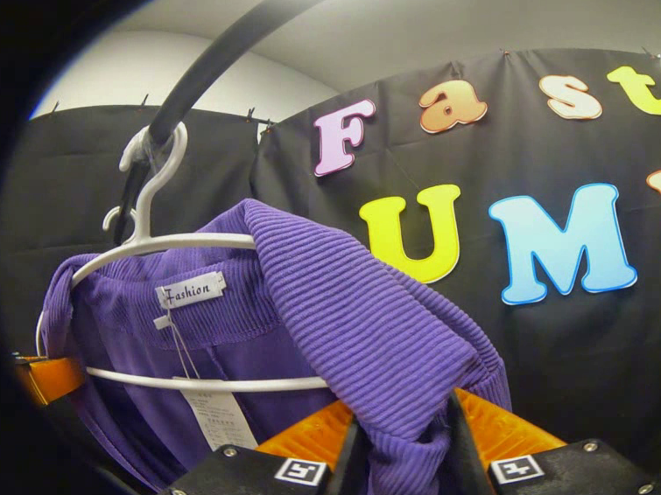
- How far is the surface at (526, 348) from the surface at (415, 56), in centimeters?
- About 280.3 centimeters.
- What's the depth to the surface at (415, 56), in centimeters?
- The surface at (415, 56) sits about 199.5 centimeters away.
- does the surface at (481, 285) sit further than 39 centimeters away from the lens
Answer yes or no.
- Yes.
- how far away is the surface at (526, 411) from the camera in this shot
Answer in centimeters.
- Approximately 43.4 centimeters.
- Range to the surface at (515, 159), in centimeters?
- It's about 59.3 centimeters away.
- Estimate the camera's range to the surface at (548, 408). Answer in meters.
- About 0.400 meters from the camera.
